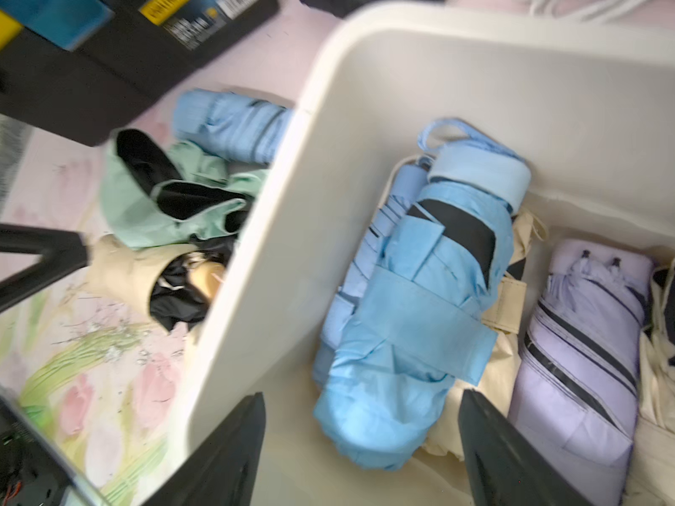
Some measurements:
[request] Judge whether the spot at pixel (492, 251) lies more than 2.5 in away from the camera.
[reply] Yep.
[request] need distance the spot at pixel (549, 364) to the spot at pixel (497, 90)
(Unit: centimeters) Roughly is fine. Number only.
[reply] 15
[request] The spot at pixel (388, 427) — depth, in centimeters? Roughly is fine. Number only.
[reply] 13
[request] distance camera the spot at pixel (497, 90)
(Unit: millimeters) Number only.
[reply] 116
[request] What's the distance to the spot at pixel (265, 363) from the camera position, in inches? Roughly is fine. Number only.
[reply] 6
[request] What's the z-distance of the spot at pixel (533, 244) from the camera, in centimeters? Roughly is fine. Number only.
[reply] 20
